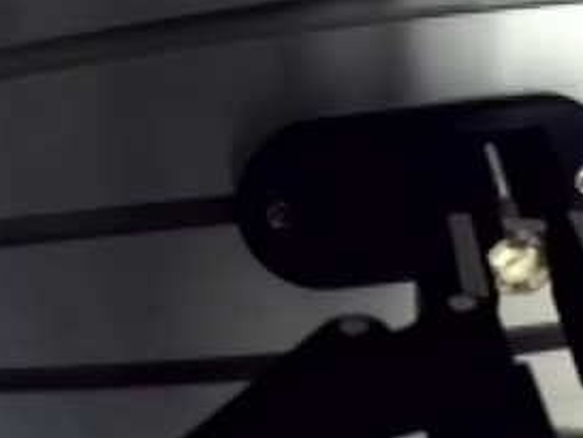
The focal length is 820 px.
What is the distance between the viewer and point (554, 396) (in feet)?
0.78

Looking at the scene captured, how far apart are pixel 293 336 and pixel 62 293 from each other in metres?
0.07

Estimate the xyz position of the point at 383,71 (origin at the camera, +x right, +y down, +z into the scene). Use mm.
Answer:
(24, -38, 211)

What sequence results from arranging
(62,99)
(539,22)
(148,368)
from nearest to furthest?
1. (539,22)
2. (62,99)
3. (148,368)

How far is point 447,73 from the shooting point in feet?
0.69

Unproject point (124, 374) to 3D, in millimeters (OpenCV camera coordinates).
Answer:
(-54, 50, 256)

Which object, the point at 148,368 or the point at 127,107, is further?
the point at 148,368

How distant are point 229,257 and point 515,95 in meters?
0.09

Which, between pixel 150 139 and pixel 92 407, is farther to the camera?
pixel 92 407

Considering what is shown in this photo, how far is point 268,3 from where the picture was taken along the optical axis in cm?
20.8

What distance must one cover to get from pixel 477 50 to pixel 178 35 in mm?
81

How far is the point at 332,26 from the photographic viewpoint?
211mm

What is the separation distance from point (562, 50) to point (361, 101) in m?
0.06

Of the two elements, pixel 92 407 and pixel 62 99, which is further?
pixel 92 407

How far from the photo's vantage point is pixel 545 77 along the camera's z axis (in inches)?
8.11

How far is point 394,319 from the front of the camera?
234 mm

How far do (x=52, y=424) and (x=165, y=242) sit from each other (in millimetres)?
80

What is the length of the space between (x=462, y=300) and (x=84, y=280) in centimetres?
13.8

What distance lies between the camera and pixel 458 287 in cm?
14.6

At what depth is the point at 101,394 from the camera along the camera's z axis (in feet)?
0.83

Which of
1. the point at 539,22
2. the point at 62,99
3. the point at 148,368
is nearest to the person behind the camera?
the point at 539,22

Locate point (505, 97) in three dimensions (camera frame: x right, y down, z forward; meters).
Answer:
(0.056, -0.032, 0.208)

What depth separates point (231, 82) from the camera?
0.22m
